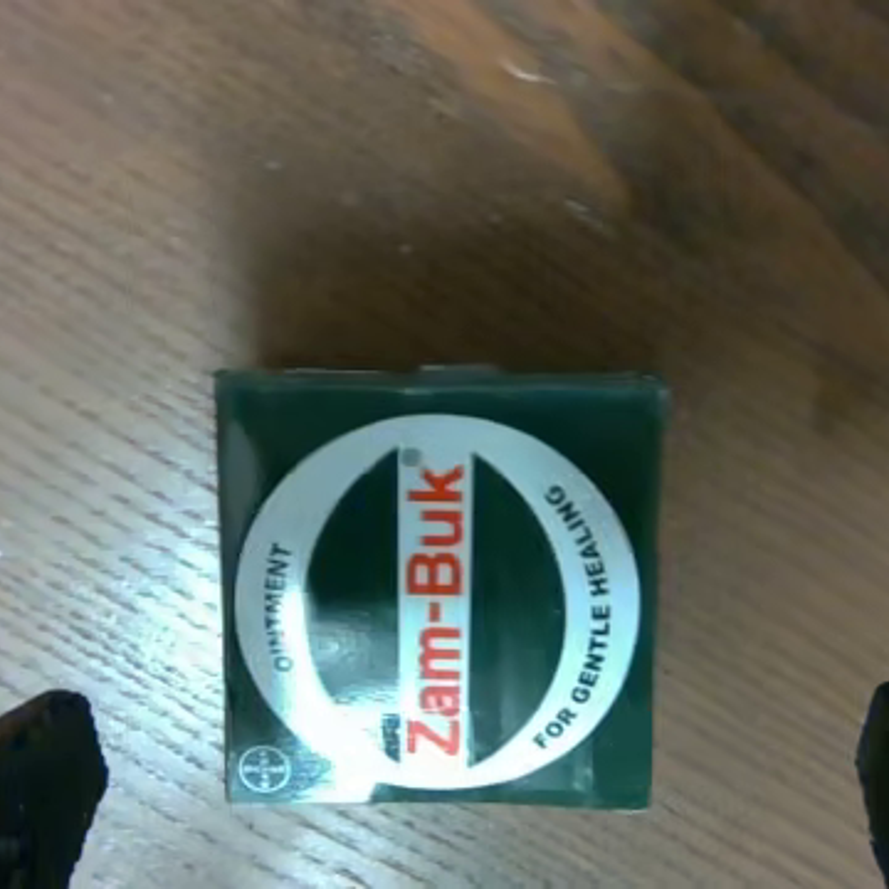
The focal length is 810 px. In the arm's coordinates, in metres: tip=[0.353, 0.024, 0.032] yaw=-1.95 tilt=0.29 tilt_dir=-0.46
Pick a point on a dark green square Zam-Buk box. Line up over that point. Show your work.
Dark green square Zam-Buk box: at (440, 492)
Going straight down, the gripper lands at: (450, 664)
Gap right in the image ≈ -0.001 m
Gap up in the image ≈ 0.025 m
Image right, in the arm's axes = (cos(yaw), sin(yaw)) = (cos(-1.95), sin(-1.95)) = (-0.370, -0.929)
Image up, in the arm's axes = (-sin(yaw), cos(yaw)) = (0.929, -0.370)
Move = gap right × image right + gap up × image up = -0.001 × (-0.370, -0.929) + 0.025 × (0.929, -0.370) = (0.024, -0.008) m
Target = tip + move = (0.353, 0.024) + (0.024, -0.008) = (0.377, 0.016) m
Length of the move = √(0.024² + (-0.008)²) = 0.025 m
Lined up to begin with (within 0.02 m)? 0.025 ≥ 0.02, so no
